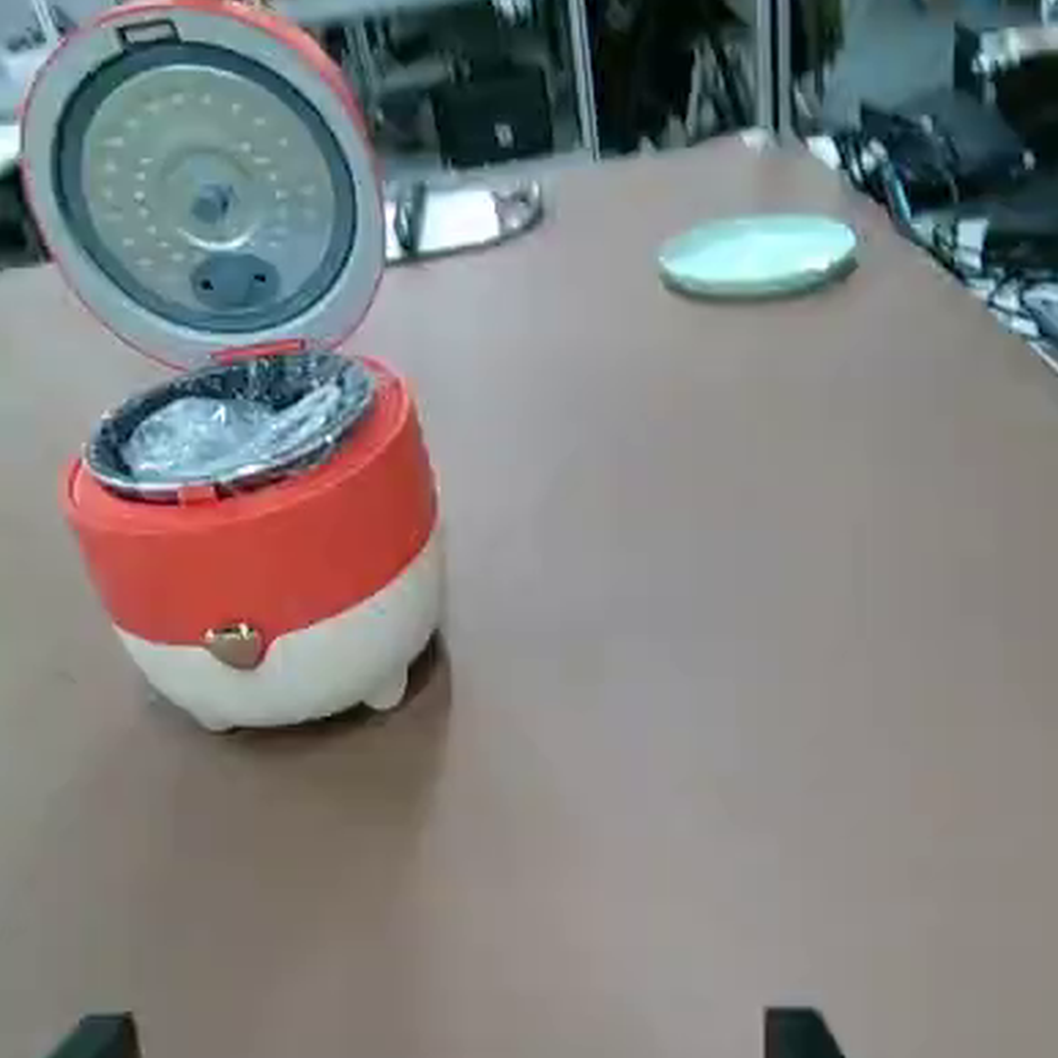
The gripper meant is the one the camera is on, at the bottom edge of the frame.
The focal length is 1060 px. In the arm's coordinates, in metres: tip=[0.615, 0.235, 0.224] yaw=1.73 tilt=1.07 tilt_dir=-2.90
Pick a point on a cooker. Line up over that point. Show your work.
Cooker: pixel (258, 542)
Where the gripper would land: below the picture
Offset right in the picture: about -0.119 m
Offset up in the picture: about 0.306 m
Picture right, in the arm's axes = (cos(yaw), sin(yaw)) = (cos(1.73), sin(1.73)) = (-0.159, 0.987)
Picture up, in the arm's axes = (-sin(yaw), cos(yaw)) = (-0.987, -0.159)
Move = offset right * picture right + offset up * picture up = -0.119 * (-0.159, 0.987) + 0.306 * (-0.987, -0.159) = (-0.283, -0.166) m
Target = tip + move = (0.615, 0.235) + (-0.283, -0.166) = (0.332, 0.069) m
Distance to move = sqrt((-0.283)^2 + (-0.166)^2) = 0.328 m
Lined up already (within 0.02 m)? 0.328 >= 0.02, so no
